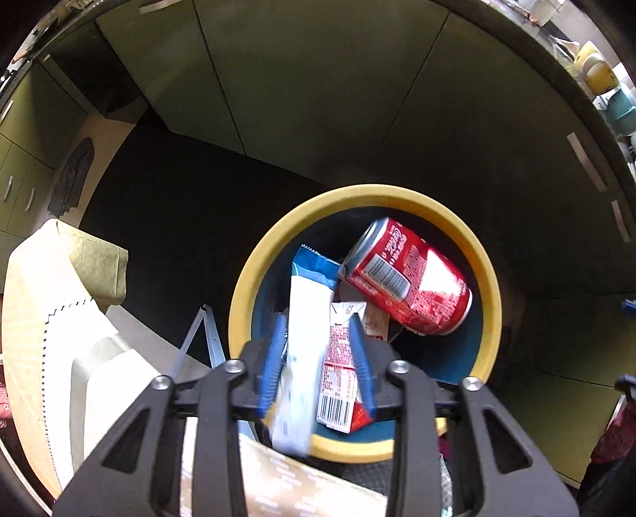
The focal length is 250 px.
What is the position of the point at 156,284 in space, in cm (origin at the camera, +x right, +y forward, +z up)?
(-59.1, 76.9, -8.6)

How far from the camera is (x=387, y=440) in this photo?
0.154 meters

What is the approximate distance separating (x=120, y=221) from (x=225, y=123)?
0.642 m

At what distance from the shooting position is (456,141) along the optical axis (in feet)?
1.165

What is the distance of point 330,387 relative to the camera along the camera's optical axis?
171 millimetres

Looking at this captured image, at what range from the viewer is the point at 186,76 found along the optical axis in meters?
0.435

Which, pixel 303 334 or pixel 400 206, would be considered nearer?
pixel 303 334

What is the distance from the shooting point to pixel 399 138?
42.9 cm

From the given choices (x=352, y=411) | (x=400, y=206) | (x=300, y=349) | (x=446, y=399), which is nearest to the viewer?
(x=446, y=399)

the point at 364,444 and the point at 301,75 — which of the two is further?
the point at 301,75

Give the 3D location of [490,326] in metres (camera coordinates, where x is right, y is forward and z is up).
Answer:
(0.157, 0.172, -0.058)

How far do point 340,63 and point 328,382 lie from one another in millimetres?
442

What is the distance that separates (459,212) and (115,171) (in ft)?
4.677

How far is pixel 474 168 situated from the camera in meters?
0.388

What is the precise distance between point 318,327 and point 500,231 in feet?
2.097

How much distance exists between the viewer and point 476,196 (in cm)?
46.4

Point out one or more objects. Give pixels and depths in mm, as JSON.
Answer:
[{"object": "red-and-white carton", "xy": [338, 382], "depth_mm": 171}, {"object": "red cola can", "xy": [410, 278], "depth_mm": 177}, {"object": "white-and-blue wrapper", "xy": [306, 338], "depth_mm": 146}]

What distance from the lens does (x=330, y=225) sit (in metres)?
0.192
